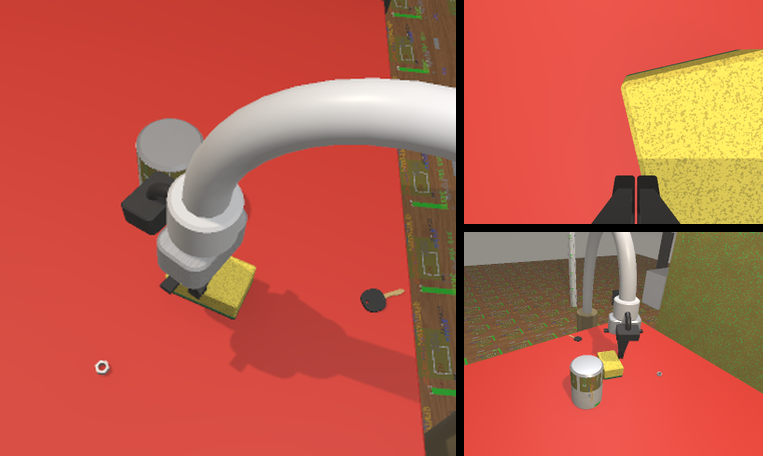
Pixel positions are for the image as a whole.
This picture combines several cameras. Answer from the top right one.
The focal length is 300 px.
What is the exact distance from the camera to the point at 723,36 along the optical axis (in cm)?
13.5

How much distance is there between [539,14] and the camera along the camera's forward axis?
139mm

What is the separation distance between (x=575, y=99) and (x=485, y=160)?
5.5 cm

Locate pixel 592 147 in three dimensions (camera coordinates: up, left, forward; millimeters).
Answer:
(-17, 10, 150)

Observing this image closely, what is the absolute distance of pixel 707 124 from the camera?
0.353 ft

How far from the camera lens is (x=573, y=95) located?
14.5 centimetres

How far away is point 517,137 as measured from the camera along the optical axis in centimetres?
15.1

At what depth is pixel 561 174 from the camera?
6.05 inches

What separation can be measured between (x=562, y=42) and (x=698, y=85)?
2.68 inches

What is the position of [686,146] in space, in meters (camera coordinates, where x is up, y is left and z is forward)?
(-0.013, -0.027, 0.110)

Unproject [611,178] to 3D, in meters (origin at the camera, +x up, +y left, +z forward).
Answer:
(-0.033, 0.001, 0.152)

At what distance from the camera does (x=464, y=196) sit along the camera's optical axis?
16.0 centimetres

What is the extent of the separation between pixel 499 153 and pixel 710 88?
106 millimetres

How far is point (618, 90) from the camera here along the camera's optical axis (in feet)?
0.47

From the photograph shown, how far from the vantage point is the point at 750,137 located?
107mm

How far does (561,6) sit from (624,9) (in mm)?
28
